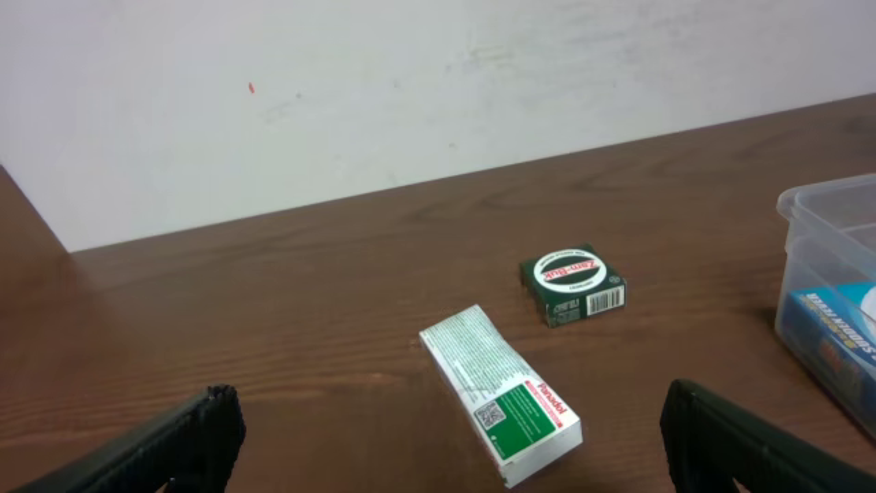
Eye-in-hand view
Operator: Would the container at (826, 326) mostly fit inside a crop of the image's left half?
Robot: no
Operator: The container at (826, 326) lands on which side, left or right, if the image is flipped top-to-bottom?
Robot: right
